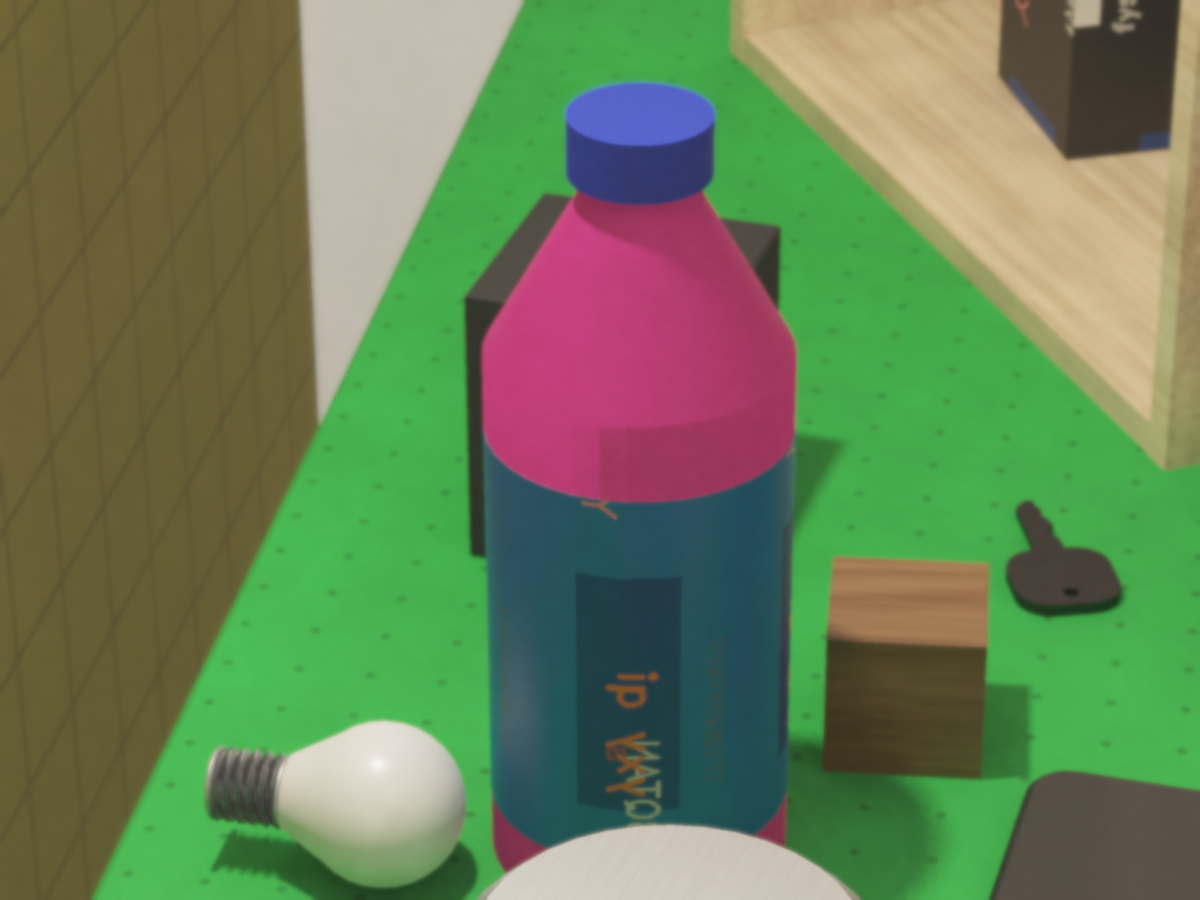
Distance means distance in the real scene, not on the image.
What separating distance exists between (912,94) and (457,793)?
0.410m

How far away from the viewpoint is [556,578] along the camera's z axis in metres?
0.817

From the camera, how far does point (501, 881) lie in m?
0.681

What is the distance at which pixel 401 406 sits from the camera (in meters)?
1.053

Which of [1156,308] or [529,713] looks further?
[1156,308]

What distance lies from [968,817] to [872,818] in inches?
0.84

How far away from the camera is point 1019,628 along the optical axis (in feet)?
3.138

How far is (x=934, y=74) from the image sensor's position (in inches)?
47.79

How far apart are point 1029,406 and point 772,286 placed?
103 mm

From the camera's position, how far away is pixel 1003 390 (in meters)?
1.059

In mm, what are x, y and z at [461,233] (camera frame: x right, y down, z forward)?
(-40, -62, 1141)

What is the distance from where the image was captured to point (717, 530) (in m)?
0.810

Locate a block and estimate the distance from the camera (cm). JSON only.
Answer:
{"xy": [906, 667], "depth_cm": 88.8}

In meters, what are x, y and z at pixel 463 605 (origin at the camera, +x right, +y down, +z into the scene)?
(-0.033, 0.038, 0.966)

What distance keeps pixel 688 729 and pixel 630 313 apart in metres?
0.095

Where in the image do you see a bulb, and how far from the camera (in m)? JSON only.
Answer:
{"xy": [350, 800], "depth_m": 0.845}

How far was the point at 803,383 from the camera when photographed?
1.063 m

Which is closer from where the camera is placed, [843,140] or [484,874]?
[484,874]

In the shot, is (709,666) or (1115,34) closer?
(709,666)
